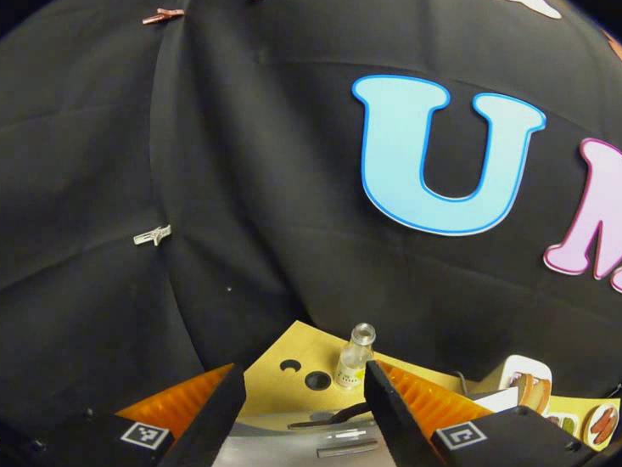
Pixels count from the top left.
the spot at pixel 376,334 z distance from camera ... 588 millimeters
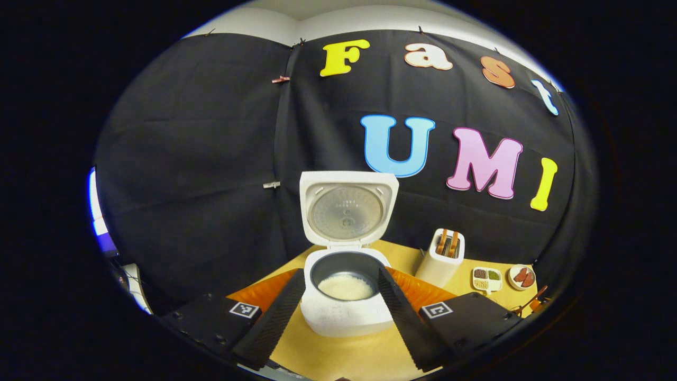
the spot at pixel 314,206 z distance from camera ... 415 millimeters
